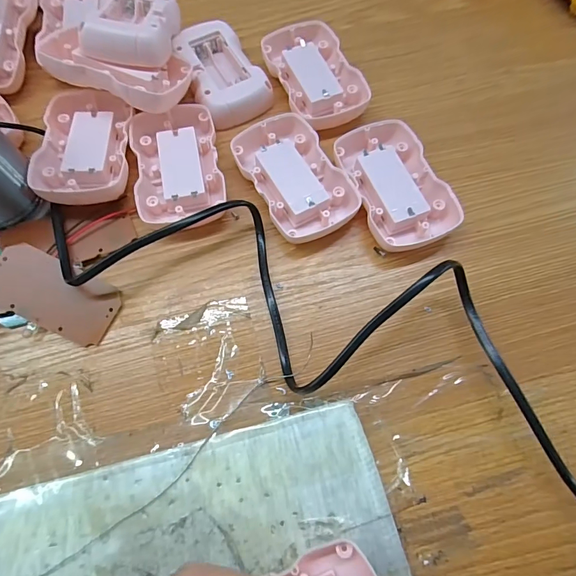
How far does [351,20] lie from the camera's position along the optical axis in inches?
12.32

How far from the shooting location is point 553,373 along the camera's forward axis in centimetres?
21.5

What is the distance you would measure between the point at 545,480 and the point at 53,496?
246 millimetres

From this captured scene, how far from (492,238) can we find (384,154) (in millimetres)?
87

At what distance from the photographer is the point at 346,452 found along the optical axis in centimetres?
19.5

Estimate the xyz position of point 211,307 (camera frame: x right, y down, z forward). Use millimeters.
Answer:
(-45, 11, 226)

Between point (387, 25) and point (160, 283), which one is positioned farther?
point (387, 25)

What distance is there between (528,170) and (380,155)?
0.342ft

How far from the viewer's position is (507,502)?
0.632ft

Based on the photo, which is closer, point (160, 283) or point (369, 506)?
point (369, 506)

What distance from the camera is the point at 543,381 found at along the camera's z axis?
213mm

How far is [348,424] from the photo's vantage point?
20.0 cm

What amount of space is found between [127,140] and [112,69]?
44 mm

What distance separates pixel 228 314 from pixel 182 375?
4.2 cm

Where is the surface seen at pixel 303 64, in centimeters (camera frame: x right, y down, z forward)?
(1.1, -16.0, 27.6)

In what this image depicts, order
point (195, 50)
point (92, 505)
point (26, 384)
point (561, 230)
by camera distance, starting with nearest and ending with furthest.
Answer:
1. point (92, 505)
2. point (26, 384)
3. point (561, 230)
4. point (195, 50)

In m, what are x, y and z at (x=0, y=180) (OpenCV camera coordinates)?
(-0.165, -0.062, 0.221)

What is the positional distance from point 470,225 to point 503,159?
0.191 ft

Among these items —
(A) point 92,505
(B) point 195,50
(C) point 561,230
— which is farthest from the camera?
(B) point 195,50

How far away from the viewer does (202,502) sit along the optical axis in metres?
0.186

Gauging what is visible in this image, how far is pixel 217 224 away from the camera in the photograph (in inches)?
9.71

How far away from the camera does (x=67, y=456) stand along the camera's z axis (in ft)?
0.645

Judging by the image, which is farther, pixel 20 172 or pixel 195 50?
pixel 195 50
